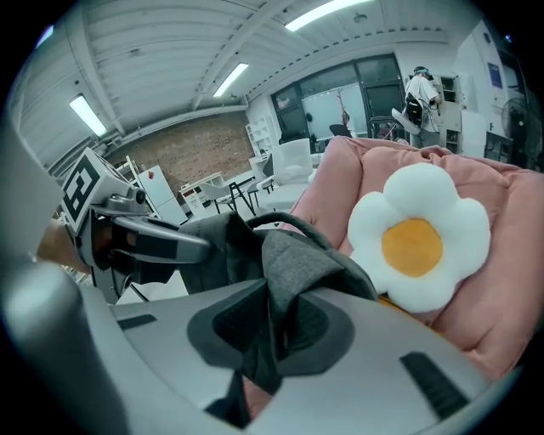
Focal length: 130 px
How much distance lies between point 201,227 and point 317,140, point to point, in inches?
Roughly 164.0 in.
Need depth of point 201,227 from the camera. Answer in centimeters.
The camera is 14.6 cm from point 201,227.
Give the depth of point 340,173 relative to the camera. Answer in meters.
It's 0.355 m away.
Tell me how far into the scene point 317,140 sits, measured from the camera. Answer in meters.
The camera is 3.380 m from point 317,140.
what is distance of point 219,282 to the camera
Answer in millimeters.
133 mm from the camera.
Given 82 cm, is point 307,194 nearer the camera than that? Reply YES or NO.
YES
